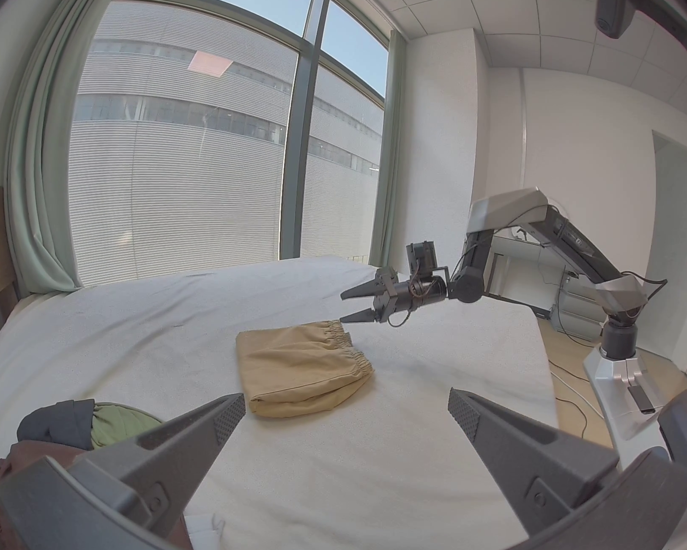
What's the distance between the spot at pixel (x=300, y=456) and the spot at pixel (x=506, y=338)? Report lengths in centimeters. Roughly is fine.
71 centimeters
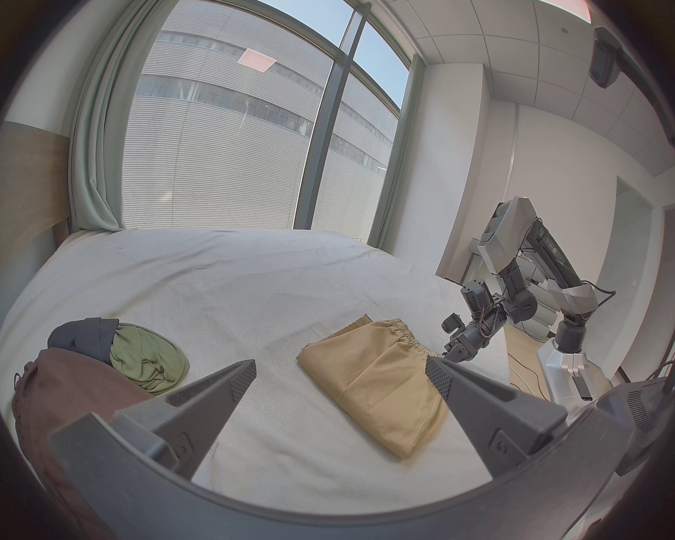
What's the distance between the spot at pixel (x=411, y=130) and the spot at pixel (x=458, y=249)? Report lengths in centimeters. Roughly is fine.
161 centimeters
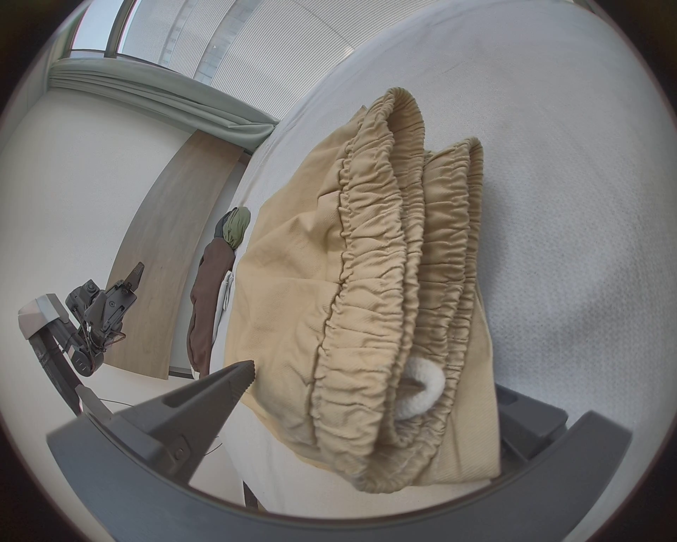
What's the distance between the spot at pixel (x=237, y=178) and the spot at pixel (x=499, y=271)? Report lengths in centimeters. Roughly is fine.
138 centimeters
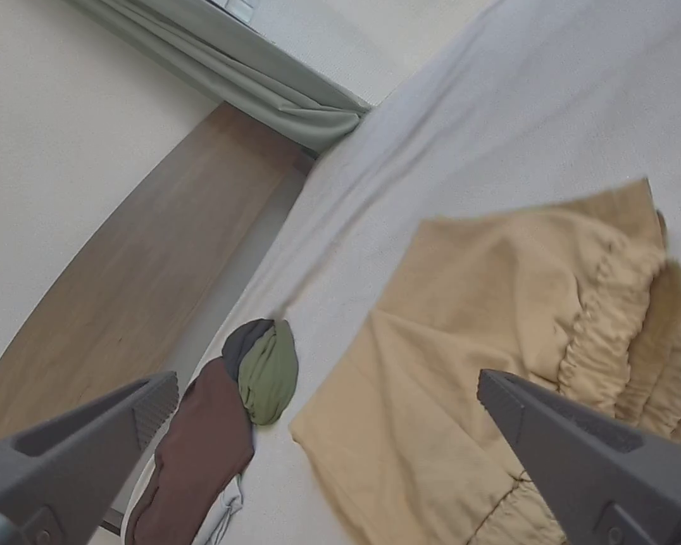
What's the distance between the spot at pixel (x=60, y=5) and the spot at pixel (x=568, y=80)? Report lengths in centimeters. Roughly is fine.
185 centimeters
